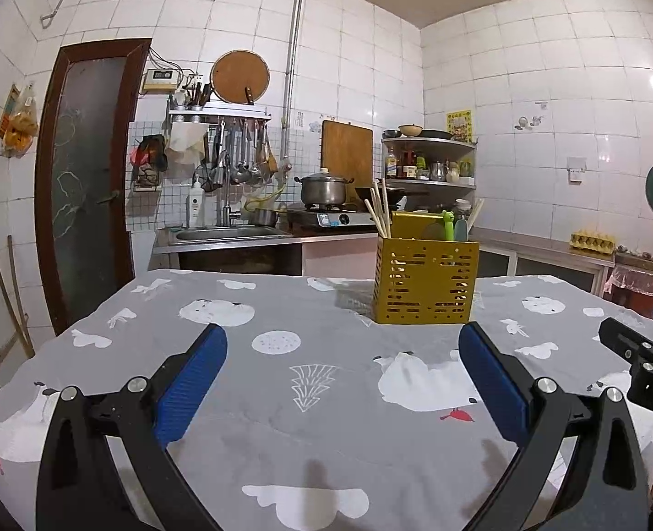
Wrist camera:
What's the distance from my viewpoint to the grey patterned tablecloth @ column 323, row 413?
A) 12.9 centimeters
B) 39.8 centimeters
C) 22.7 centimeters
C
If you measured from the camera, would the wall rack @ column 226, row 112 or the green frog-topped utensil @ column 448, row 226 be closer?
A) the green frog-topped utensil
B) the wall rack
A
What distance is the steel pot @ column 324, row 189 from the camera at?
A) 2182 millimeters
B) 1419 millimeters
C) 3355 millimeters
B
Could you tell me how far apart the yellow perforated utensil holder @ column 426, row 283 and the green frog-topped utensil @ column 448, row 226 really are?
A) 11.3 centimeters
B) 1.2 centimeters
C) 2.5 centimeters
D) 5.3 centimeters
A
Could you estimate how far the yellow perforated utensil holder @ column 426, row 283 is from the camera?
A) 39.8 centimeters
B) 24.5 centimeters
A
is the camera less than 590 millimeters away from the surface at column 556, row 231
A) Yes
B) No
B
